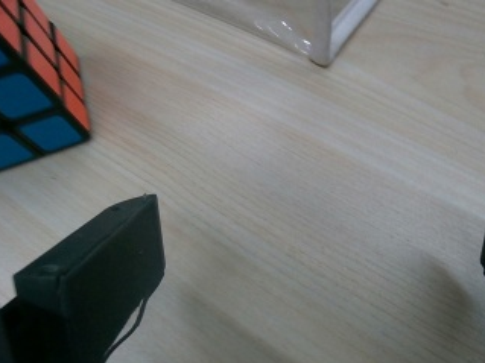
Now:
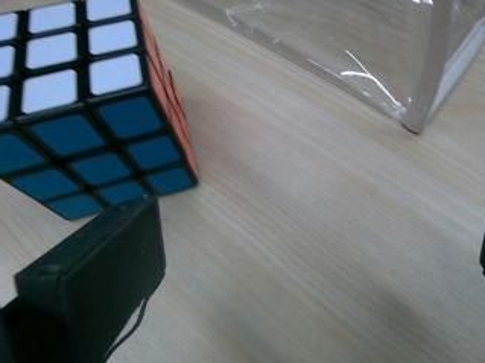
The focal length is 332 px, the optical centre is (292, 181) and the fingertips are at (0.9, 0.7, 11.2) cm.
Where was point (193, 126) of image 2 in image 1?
[89, 83]
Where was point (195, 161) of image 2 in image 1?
[87, 116]
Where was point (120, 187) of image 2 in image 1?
out of view
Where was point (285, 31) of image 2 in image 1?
out of view
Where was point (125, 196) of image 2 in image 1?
[3, 156]
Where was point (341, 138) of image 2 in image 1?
[246, 79]
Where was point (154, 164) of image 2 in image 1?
[23, 112]
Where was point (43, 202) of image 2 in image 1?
out of view
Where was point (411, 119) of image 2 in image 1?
[316, 51]
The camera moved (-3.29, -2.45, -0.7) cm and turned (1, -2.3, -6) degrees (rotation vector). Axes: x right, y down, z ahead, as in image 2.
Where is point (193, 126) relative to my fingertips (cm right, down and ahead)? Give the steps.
Same point in image 1: (89, 83)
Lens distortion: small
Without the rotation = (89, 83) rotated by (-1, 2.3, 6) degrees = (119, 72)
Disparity in x = 119 − 193 = -74 px
Pixels from centre = 119 − 292 = -173 px
Depth = (focal length × move right − pixels from centre × move ahead) / disparity = (332 × (-3.29) − (-173) × (-0.7)) / (-74) = (-1092.28 − 121.1) / (-74) = -1213.38 / (-74) = 16.4 cm
Right of the camera = (x − centre x) × depth / focal length = (193 − 292) × 16.4 / 332 = -4.9 cm
Down from the camera = (y − centre y) × depth / focal length = (126 − 181) × 16.4 / 332 = -2.7 cm
From the fingertips = (right, down, depth) − fingertips = (-4.9, -2.7, 16.4) − (0.9, 0.7, 11.2) = (-5.8, -3.4, 5.2) cm
Would closing now pinch that exact spot? no
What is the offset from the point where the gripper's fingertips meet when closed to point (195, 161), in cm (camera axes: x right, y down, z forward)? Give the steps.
Same point in image 1: (87, 116)
Lens distortion: small
Without the rotation = (87, 116) rotated by (-1, 2.3, 6) degrees = (113, 104)
Disparity in x = 113 − 195 = -82 px
Pixels from centre = 113 − 292 = -179 px
Depth = (focal length × move right − pixels from centre × move ahead) / disparity = (332 × (-3.29) − (-179) × (-0.7)) / (-82) = (-1092.28 − 125.3) / (-82) = -1217.58 / (-82) = 14.8 cm
Right of the camera = (x − centre x) × depth / focal length = (195 − 292) × 14.8 / 332 = -4.3 cm
Down from the camera = (y − centre y) × depth / focal length = (161 − 181) × 14.8 / 332 = -0.9 cm
From the fingertips = (right, down, depth) − fingertips = (-4.3, -0.9, 14.8) − (0.9, 0.7, 11.2) = (-5.2, -1.6, 3.6) cm
Would closing now pinch that exact spot? no
